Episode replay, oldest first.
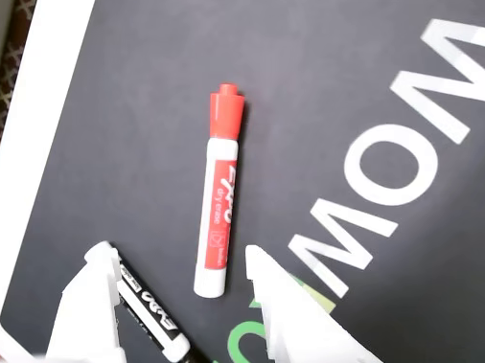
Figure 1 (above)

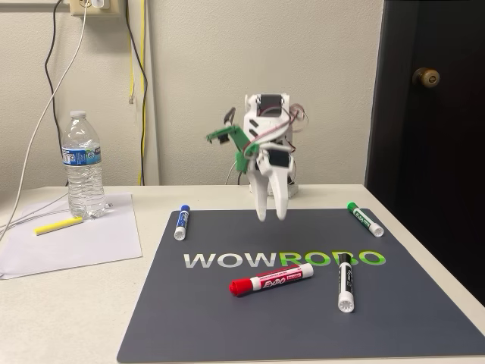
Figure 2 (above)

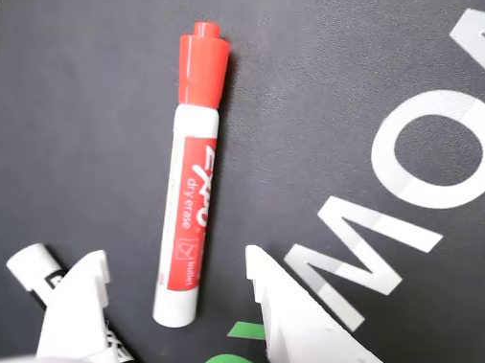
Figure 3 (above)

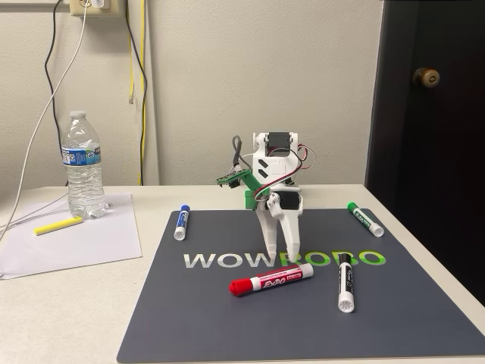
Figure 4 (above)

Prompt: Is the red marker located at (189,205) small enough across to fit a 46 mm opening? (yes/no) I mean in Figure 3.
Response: Yes.

